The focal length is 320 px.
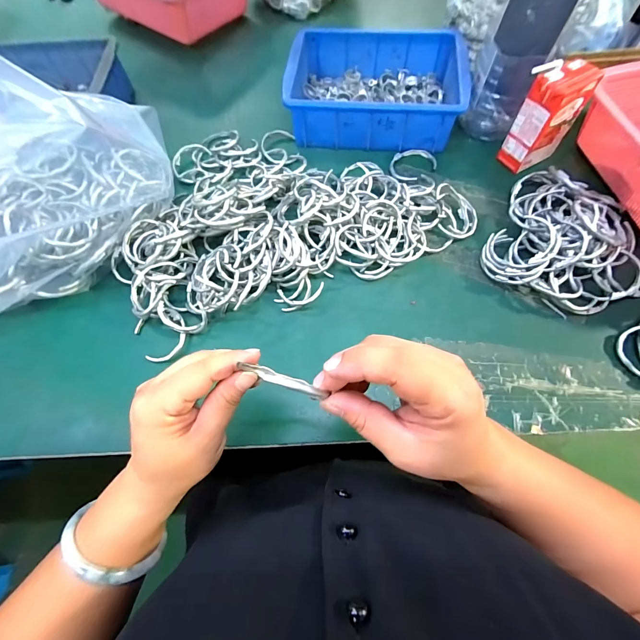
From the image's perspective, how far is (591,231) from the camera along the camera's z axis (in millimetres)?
348

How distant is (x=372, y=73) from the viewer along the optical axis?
52.1 centimetres

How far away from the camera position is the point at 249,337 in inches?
14.53

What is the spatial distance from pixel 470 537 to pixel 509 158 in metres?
0.459

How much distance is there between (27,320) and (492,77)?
64.8cm

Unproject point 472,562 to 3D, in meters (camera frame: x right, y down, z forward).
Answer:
(0.083, 0.133, 0.177)

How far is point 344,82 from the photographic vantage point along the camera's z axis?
1.677 ft

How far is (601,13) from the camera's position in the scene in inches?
19.92

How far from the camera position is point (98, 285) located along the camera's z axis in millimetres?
401

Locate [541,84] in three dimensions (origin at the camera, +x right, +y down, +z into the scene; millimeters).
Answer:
(250, -266, 366)

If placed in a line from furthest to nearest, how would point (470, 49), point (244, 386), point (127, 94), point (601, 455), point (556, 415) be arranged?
point (601, 455)
point (127, 94)
point (470, 49)
point (556, 415)
point (244, 386)

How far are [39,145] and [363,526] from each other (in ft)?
1.714

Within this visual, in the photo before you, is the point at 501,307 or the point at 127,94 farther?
the point at 127,94

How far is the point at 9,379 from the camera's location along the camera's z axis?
35.6 cm

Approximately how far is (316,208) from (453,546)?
0.322 m

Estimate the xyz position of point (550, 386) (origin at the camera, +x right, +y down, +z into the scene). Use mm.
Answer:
(238, 69, 334)

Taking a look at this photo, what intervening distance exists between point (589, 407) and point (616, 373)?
5.2 cm

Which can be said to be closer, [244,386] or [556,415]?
[244,386]

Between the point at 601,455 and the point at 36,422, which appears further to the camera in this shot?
the point at 601,455

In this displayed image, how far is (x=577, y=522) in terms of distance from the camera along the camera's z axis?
20.6 centimetres

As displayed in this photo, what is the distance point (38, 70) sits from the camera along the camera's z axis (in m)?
0.534

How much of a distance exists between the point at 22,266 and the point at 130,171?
0.157 m

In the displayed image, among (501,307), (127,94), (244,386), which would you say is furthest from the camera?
(127,94)
